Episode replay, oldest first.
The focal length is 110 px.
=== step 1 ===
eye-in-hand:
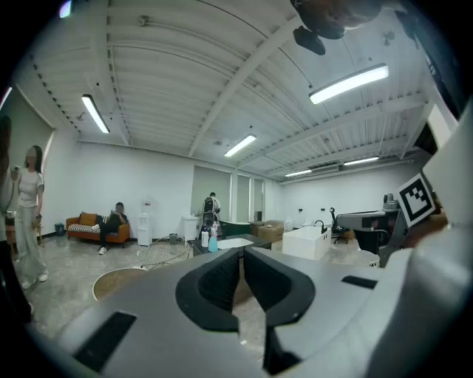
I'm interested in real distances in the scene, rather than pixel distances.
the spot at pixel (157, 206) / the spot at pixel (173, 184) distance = 81 cm.
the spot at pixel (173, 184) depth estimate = 311 cm.
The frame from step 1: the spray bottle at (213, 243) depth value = 86 cm.
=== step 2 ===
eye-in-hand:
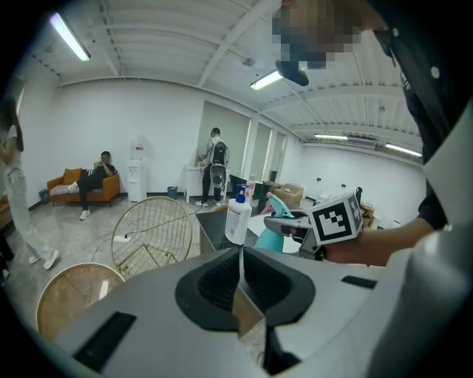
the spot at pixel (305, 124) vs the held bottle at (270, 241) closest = The held bottle at (270, 241).
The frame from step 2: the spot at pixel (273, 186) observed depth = 331 cm.
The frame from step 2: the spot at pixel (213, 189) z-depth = 266 cm.
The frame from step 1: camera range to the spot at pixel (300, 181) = 516 cm.
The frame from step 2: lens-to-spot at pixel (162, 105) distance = 183 cm.
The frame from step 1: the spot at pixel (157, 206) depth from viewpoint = 277 cm.
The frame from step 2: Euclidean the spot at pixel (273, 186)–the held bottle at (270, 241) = 322 cm.
